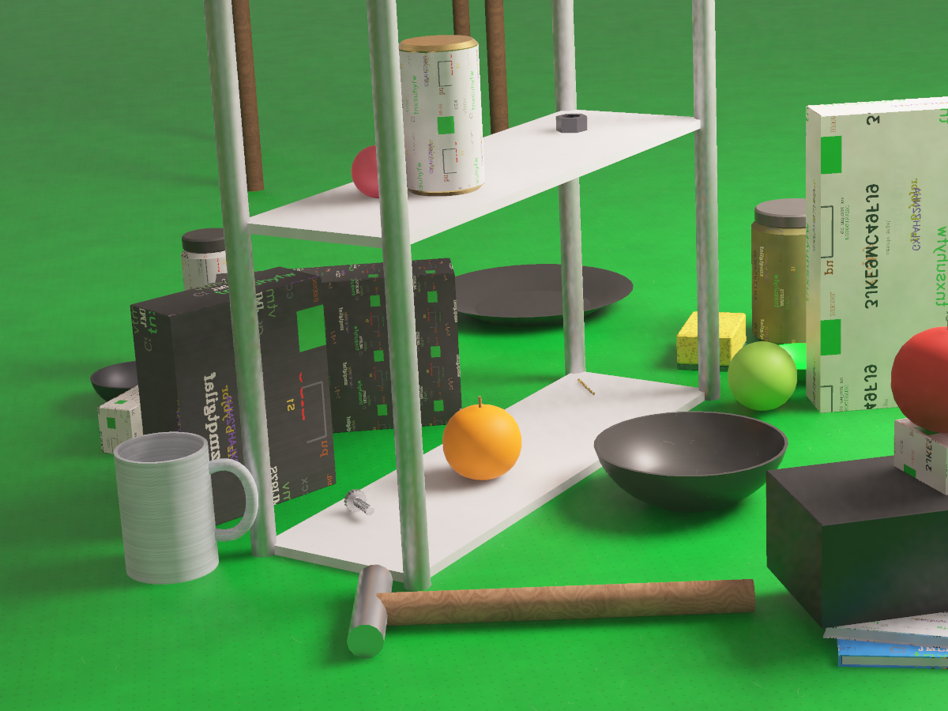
Comparing the can at 442,114 and the ball at 762,376, the smaller distance from the camera belongs to the can.
Comparing pixel 97,114 and the mug at 174,506, the smaller distance from the camera belongs to the mug at 174,506.
Comparing pixel 896,254 and pixel 437,182, the smaller distance from the camera belongs to pixel 437,182.
In this photo, of pixel 795,261 and the bowl at 690,454, the one closer to the camera is the bowl at 690,454.
The range from the camera to pixel 667,396 is one hundred ninety-five centimetres.
As the crow flies, the ball at 762,376 to the bowl at 690,454 is sixteen centimetres.
